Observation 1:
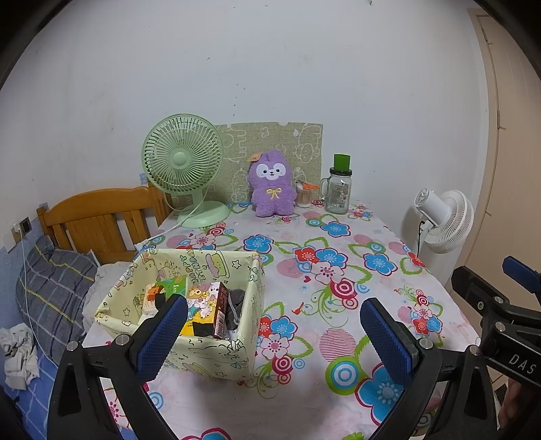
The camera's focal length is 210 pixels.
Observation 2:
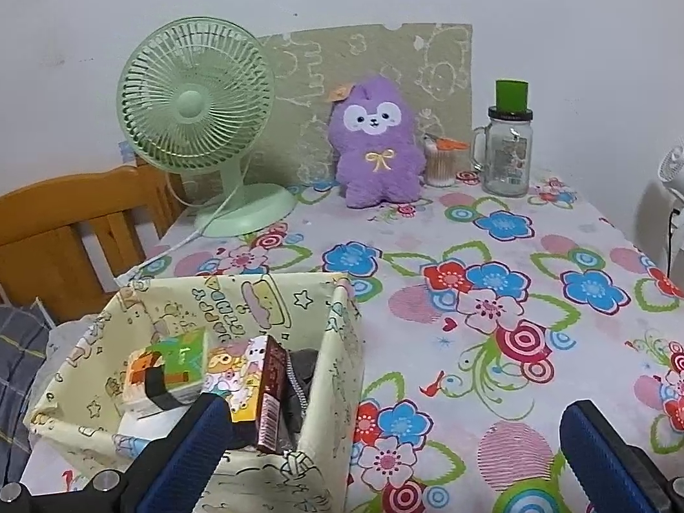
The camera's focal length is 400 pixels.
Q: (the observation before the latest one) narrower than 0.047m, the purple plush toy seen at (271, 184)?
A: No.
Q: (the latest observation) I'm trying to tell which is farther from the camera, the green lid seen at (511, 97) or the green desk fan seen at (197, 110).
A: The green lid.
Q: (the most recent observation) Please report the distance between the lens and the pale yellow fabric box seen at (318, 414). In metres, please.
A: 0.183m.
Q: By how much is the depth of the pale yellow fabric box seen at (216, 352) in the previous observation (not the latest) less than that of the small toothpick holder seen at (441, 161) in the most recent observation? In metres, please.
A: 0.469m.
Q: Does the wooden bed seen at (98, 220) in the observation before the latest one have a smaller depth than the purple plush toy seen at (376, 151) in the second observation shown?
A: No.
